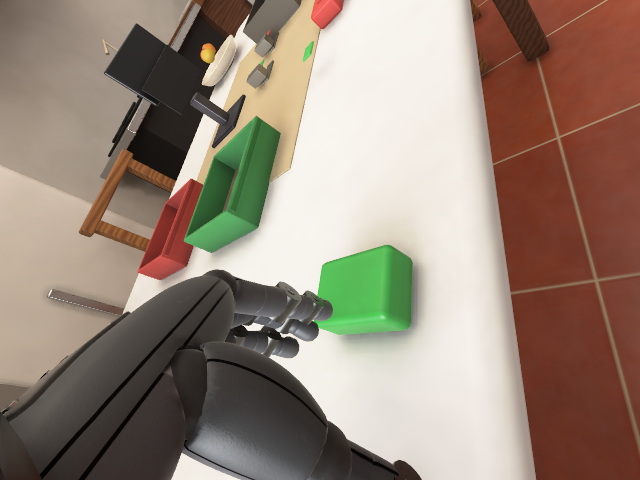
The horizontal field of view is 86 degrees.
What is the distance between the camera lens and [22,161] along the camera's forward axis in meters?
2.135

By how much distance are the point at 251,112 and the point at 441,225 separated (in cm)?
54.7

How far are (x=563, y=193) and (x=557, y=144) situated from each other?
0.170m

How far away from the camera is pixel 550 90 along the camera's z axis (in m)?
1.087

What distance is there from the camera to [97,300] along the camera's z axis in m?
1.524

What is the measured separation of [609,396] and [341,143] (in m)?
0.787

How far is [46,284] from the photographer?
1419 millimetres

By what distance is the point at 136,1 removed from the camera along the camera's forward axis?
2.998 m

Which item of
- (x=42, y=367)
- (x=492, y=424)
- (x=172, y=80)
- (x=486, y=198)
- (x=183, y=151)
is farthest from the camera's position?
(x=183, y=151)

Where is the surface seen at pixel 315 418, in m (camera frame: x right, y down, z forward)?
(-0.001, 0.043, 0.082)

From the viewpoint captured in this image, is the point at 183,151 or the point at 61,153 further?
the point at 61,153

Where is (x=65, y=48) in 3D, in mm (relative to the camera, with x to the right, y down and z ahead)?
(-1857, -1397, 2490)

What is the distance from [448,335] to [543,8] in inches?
62.11

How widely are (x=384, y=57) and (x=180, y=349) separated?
36.9 centimetres

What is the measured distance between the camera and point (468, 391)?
164 millimetres

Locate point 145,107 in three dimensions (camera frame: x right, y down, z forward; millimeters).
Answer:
(-1012, -769, 1981)

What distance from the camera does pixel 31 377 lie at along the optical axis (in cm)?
131.2

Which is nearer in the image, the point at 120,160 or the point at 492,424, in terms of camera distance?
the point at 492,424

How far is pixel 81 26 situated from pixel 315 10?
10.008 ft

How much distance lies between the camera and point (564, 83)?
3.479 ft

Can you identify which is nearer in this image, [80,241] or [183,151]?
[80,241]

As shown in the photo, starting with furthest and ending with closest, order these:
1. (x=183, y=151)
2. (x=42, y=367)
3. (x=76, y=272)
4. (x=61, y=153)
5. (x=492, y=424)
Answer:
(x=61, y=153), (x=183, y=151), (x=76, y=272), (x=42, y=367), (x=492, y=424)

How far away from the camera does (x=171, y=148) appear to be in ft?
6.981
